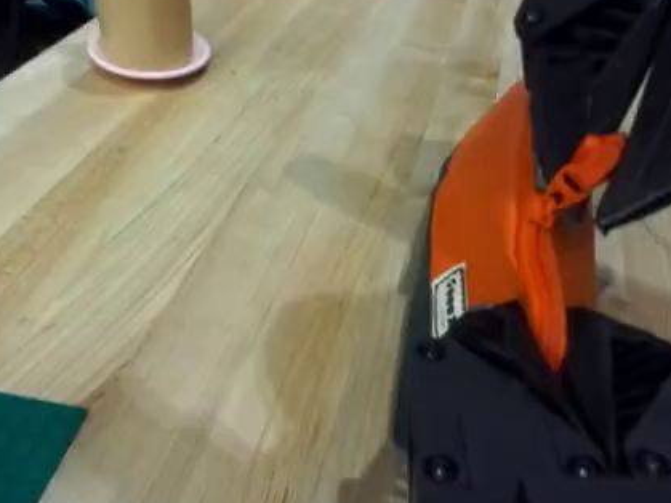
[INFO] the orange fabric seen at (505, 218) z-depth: 20.0 centimeters
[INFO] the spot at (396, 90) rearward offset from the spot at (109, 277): 16.1 centimeters
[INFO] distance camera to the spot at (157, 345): 26.3 centimeters
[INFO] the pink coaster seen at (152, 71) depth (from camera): 40.8 centimeters
